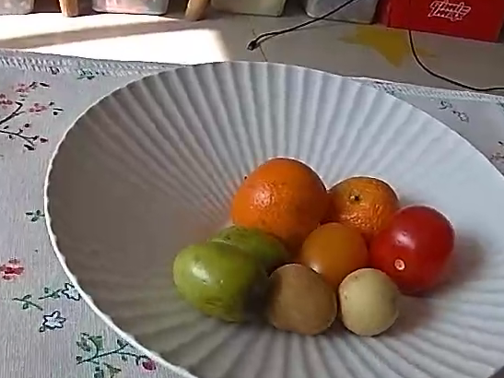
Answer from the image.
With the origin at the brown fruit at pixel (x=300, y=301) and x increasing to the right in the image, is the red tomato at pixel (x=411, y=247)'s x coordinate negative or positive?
positive
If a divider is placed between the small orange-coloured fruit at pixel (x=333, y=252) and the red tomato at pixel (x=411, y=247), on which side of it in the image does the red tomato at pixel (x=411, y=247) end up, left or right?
right
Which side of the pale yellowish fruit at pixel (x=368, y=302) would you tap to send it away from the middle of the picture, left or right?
left
